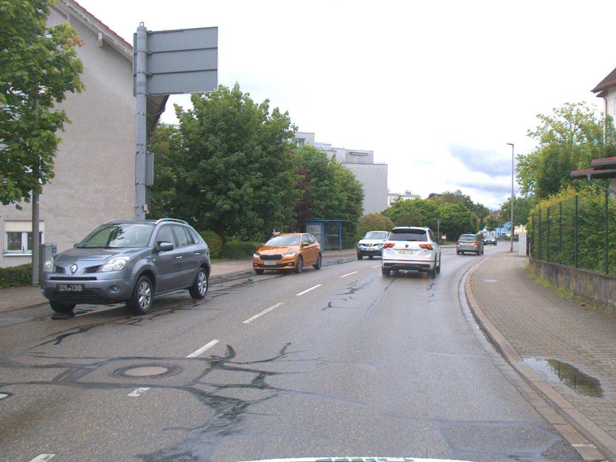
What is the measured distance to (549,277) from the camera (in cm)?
1737

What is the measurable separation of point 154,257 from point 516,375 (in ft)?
24.1

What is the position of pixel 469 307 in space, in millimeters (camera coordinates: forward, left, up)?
(12854, -3360, -1528)

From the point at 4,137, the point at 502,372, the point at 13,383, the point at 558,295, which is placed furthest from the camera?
the point at 4,137

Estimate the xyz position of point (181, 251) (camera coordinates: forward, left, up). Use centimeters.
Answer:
(1292, 259, -40)

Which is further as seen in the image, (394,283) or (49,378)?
(394,283)

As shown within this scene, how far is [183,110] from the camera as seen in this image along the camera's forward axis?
35.9m

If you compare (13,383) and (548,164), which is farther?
(548,164)

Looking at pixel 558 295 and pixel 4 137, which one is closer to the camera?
pixel 558 295

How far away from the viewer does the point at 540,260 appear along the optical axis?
1945cm

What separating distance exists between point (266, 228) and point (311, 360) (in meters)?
26.8

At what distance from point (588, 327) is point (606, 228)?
4.67 meters

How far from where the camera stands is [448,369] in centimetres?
723

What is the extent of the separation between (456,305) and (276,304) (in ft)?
12.7

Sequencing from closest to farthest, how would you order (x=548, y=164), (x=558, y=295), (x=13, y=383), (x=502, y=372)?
(x=13, y=383)
(x=502, y=372)
(x=558, y=295)
(x=548, y=164)

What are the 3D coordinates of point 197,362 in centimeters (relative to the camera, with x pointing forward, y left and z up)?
(714, 125, -142)

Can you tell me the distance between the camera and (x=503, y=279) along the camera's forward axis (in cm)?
1964

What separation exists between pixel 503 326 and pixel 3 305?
932cm

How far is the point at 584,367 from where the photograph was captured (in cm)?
713

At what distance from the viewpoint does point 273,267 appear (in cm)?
2280

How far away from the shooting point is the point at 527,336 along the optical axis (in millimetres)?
9036

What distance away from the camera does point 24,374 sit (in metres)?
6.57

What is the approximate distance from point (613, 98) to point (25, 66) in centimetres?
5051
